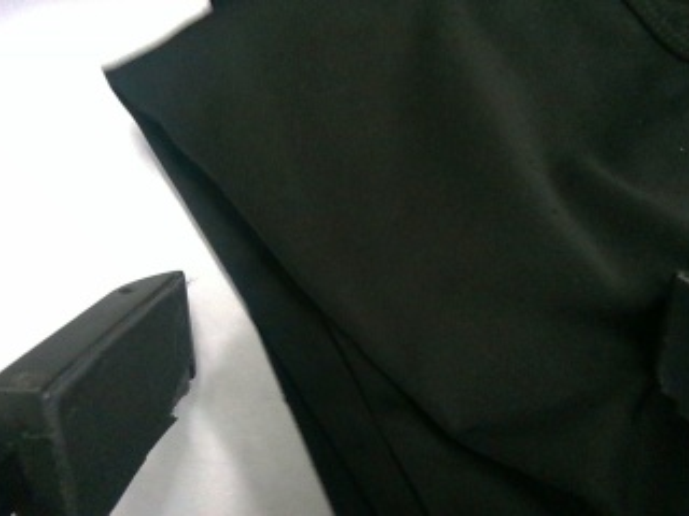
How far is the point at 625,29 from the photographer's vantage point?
0.10 meters

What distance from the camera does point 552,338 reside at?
8.5cm

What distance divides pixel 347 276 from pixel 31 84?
0.10 meters

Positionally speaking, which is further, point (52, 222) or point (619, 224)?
point (52, 222)

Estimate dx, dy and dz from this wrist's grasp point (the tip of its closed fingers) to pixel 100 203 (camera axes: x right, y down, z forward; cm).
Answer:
(-7.5, -2.2, 0.3)

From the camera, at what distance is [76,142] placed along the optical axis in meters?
0.12

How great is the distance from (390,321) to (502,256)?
0.083ft

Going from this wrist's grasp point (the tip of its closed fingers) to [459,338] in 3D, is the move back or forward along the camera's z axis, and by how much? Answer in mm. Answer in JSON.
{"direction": "back", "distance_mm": 25}

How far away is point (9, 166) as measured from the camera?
120 mm

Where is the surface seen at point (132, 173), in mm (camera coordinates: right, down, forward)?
(-51, -21, 117)

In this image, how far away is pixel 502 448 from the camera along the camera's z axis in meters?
0.08

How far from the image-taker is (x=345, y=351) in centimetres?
8.9

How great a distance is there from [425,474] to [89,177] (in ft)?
0.34

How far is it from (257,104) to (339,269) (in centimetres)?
4.0

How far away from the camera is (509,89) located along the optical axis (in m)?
0.10

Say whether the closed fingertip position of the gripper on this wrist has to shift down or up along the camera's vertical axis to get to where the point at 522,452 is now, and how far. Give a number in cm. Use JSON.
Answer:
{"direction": "down", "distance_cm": 2.6}

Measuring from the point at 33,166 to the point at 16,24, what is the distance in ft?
0.16

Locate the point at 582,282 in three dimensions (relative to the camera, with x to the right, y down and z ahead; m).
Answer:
(0.045, 0.005, 0.086)

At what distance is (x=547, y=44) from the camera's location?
10.2cm

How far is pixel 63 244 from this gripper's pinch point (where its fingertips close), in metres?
0.08

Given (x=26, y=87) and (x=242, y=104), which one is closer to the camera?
(x=242, y=104)

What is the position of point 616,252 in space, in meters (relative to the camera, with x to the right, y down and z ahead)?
(0.054, -0.001, 0.088)

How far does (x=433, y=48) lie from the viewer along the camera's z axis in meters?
0.10

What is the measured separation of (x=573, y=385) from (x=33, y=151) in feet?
0.44
